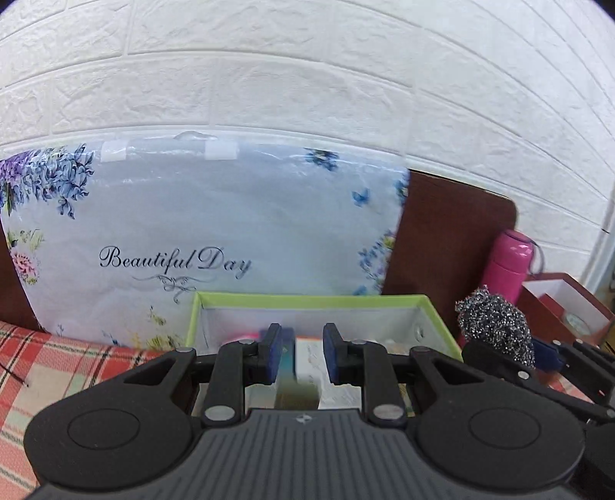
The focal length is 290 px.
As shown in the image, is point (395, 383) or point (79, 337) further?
point (79, 337)

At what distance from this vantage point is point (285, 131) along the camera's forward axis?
25.4 centimetres

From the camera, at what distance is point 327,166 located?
0.837 ft

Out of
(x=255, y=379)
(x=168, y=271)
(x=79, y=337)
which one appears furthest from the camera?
(x=79, y=337)

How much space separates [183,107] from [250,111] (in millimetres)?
65

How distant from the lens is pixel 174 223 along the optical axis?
25.5cm

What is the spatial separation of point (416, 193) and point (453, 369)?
0.792ft

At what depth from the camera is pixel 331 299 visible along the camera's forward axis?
31.8cm

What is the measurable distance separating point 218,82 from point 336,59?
11.4cm

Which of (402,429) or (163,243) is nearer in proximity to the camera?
(402,429)

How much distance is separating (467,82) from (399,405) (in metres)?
0.348

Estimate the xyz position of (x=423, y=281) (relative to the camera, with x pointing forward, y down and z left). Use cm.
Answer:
(34.5, 2.8, -15.5)

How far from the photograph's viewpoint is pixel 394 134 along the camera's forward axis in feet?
0.887

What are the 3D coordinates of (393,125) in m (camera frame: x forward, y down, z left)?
(0.265, -0.140, -0.094)

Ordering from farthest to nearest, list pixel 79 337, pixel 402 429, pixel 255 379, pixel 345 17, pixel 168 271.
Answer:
1. pixel 79 337
2. pixel 168 271
3. pixel 345 17
4. pixel 255 379
5. pixel 402 429

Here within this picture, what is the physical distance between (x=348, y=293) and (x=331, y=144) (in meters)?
0.168

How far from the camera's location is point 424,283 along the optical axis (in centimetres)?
34.7

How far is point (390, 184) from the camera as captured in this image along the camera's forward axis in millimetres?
273

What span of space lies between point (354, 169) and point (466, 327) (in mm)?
174

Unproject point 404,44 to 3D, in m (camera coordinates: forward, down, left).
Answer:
(0.220, -0.222, -0.105)

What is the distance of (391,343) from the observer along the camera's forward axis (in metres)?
0.368

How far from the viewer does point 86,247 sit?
0.245 meters

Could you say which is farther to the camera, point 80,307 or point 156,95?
point 80,307
